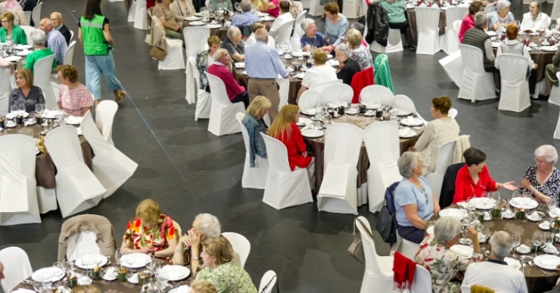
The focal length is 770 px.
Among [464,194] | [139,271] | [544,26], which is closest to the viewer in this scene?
[139,271]

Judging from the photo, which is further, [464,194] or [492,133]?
[492,133]

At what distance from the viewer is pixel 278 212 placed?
7.73 m

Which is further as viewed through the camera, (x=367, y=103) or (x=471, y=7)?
(x=471, y=7)

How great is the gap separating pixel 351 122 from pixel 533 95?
4.11m

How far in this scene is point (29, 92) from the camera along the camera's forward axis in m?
8.30

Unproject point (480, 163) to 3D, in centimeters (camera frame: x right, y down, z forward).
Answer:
(165, 14, 625)

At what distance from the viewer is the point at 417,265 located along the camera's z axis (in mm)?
5219

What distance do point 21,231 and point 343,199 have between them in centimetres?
315

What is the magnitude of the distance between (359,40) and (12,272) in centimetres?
526

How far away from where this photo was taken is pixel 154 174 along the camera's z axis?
28.3 ft

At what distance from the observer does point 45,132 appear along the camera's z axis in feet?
25.6

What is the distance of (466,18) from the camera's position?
37.1ft

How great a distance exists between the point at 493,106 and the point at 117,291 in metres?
7.01

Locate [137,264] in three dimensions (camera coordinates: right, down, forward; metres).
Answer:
(-1.00, 0.83, 5.36)

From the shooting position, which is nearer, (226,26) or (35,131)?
(35,131)

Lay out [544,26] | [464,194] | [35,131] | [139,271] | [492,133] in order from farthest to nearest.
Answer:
[544,26] → [492,133] → [35,131] → [464,194] → [139,271]

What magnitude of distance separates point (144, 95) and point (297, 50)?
2372mm

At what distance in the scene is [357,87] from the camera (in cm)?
889

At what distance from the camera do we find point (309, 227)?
24.3 ft

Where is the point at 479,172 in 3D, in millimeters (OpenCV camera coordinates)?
(1663, 215, 6361)

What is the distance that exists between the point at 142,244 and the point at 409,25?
8.51 meters

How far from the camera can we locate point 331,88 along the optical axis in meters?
8.44
